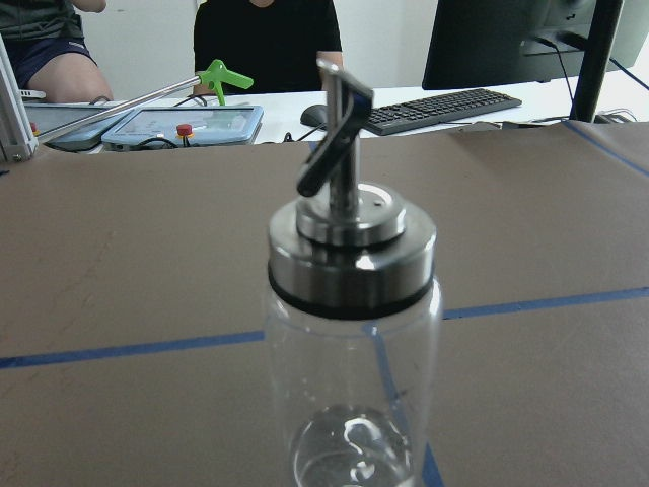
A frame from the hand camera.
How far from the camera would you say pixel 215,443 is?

10.4 inches.

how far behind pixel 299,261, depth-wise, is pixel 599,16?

24.4 inches.

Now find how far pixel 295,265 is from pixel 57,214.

18.2 inches.

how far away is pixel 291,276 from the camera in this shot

5.1 inches.

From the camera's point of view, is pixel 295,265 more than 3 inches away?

Yes.

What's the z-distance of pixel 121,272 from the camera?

15.9 inches.

